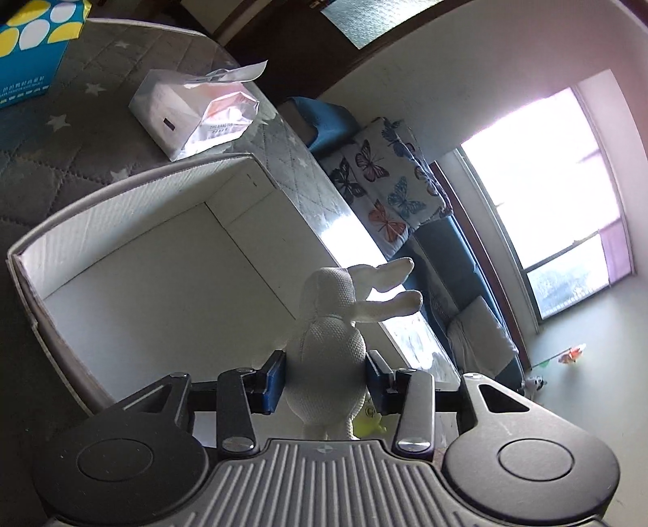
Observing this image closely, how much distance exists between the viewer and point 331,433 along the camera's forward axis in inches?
5.01

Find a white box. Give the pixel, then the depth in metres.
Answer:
(121, 227), 0.141 metres

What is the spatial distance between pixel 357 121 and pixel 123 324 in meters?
1.896

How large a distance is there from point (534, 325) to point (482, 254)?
1.193 m

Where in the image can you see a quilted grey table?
(81, 134)

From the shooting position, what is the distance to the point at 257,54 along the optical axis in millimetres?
1761

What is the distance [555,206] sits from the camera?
6.897ft

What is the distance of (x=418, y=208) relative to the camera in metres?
1.508

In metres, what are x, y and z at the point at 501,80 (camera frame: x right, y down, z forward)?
(1.084, -1.263, 1.314)

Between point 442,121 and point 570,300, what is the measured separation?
7.715 ft

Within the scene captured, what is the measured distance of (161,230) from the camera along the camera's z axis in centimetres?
19.8

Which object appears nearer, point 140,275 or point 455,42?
point 140,275

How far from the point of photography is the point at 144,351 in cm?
15.4

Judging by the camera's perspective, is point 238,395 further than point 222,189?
No

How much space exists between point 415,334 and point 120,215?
0.484 metres

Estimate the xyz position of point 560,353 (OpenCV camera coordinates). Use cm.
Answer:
(207.2, 62.3, 202.3)

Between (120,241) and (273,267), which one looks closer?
(120,241)

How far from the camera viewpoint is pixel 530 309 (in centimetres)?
248.6

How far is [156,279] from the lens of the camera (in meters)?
0.180
